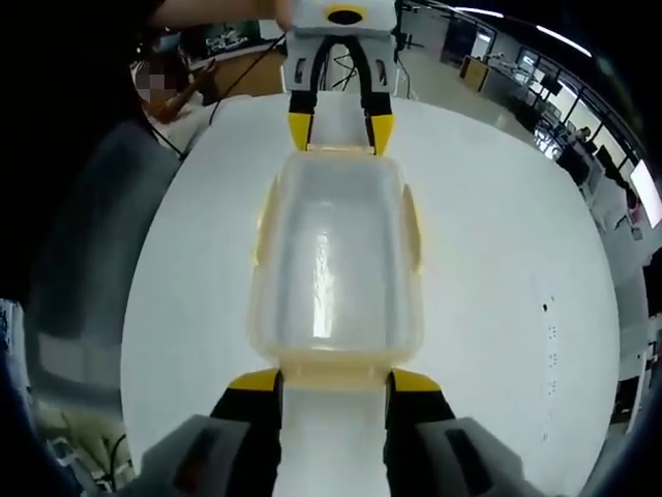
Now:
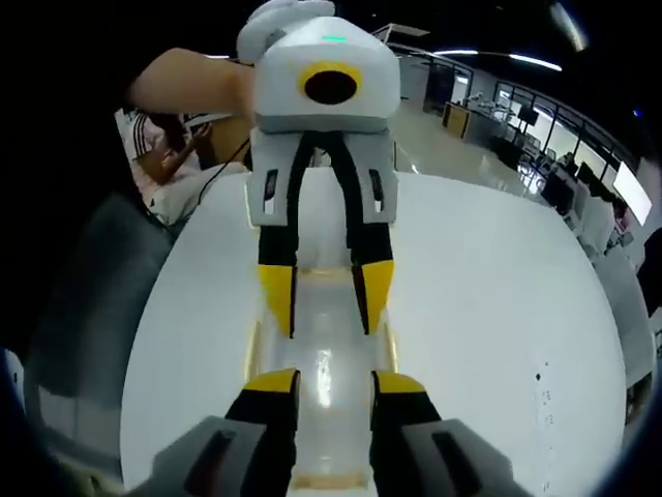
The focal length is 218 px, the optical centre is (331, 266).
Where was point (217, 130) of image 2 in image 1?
[222, 71]
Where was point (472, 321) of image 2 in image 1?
[483, 237]
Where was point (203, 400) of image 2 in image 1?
[207, 302]
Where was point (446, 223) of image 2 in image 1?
[458, 149]
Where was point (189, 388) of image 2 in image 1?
[193, 292]
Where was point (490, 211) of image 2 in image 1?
[503, 151]
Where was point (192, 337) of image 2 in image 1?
[200, 238]
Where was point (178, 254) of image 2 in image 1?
[187, 169]
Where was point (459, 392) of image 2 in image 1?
[472, 304]
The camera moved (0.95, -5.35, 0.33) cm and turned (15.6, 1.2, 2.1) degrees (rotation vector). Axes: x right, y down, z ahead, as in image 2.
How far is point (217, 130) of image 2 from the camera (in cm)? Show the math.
In image 1: (222, 71)
Lens distortion: too large to triangulate
Depth ≈ 131.7 cm
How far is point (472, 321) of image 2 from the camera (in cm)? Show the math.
In image 1: (483, 237)
Lens distortion: too large to triangulate
Depth ≈ 24.3 cm
